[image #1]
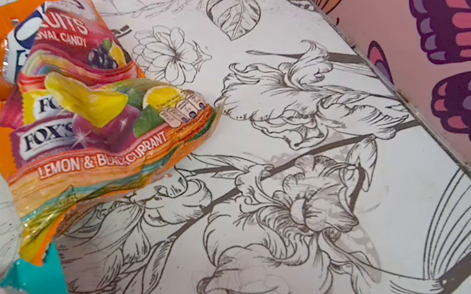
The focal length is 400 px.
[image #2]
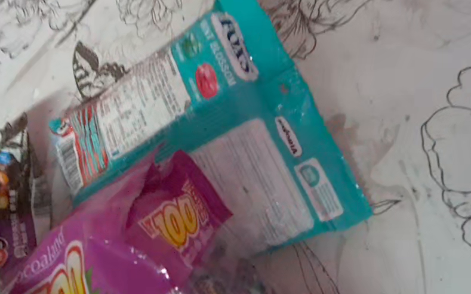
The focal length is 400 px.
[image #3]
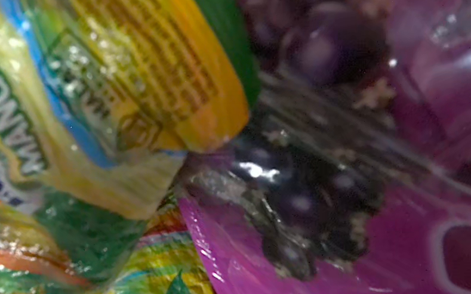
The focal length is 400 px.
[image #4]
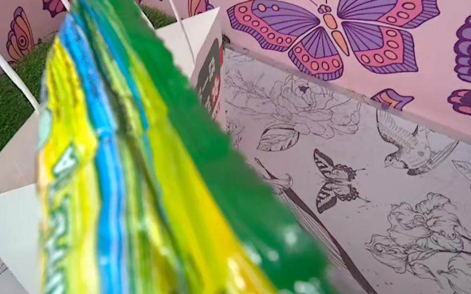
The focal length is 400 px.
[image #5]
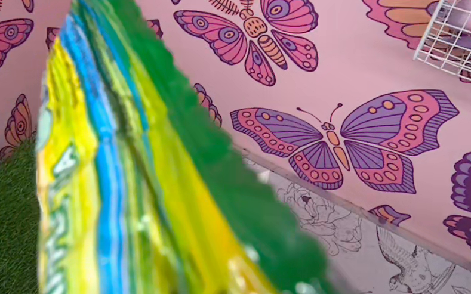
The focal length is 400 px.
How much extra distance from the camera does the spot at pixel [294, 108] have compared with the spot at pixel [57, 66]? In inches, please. 23.1 in
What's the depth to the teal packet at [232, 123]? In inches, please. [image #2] 8.2 in
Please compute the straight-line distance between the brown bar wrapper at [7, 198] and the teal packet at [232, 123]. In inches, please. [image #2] 6.5 in
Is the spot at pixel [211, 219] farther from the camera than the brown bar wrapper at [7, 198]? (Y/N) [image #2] N
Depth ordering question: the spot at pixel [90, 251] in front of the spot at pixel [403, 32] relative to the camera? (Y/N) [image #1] Y
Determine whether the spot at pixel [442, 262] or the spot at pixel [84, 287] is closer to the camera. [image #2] the spot at pixel [84, 287]
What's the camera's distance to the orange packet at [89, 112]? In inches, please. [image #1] 7.4 in
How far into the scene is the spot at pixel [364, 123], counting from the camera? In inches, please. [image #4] 24.6 in
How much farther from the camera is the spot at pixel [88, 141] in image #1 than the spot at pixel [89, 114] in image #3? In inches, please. 4.2 in
